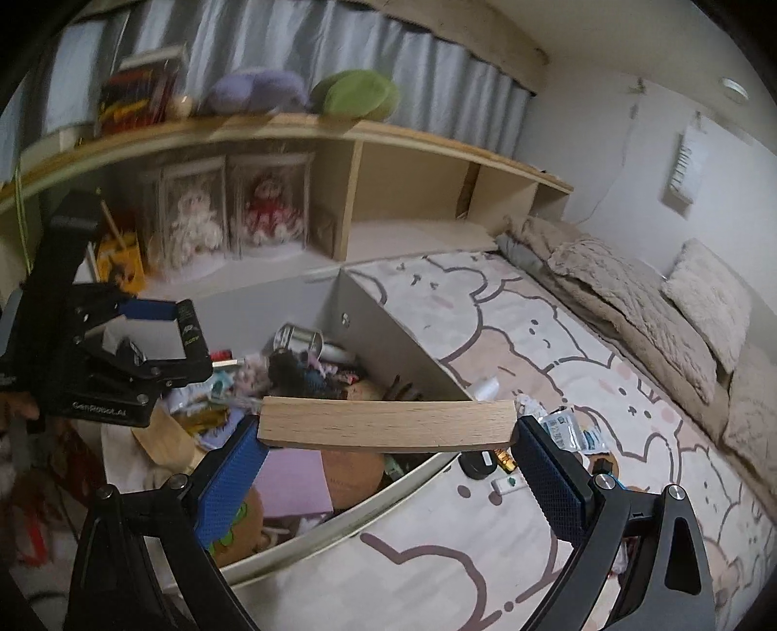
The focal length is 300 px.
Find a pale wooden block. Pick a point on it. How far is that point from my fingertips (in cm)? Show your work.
Where the fingertips would meet: at (393, 417), depth ≈ 12.9 cm
Pale wooden block: at (309, 423), depth ≈ 10.2 cm
Ahead = object depth - fingertip depth = 10.2 - 12.9 = -2.7 cm
Right of the fingertips ≈ -3.1 cm
Down from the fingertips ≈ -0.4 cm
Straight-line distance = √(ahead² + right² + down²) = √((-2.7)² + (-3.1)² + (-0.4)²) = 4.1 cm
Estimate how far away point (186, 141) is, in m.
0.277
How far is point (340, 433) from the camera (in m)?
0.101
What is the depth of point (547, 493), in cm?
7.7
